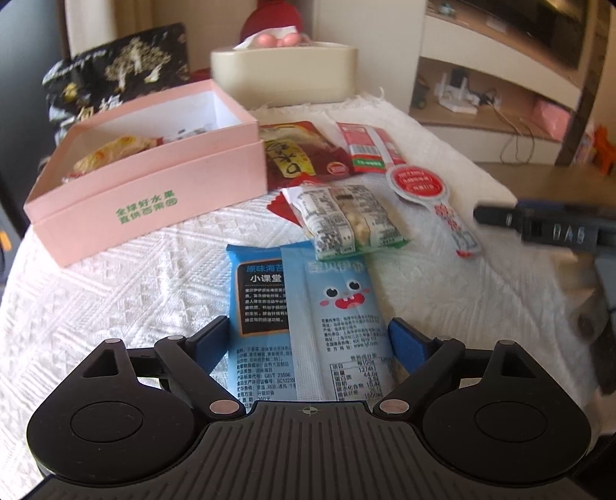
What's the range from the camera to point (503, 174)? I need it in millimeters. 1408
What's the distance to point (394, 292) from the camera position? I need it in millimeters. 176
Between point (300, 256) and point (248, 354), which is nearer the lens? point (248, 354)
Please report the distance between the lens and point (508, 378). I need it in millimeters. 62
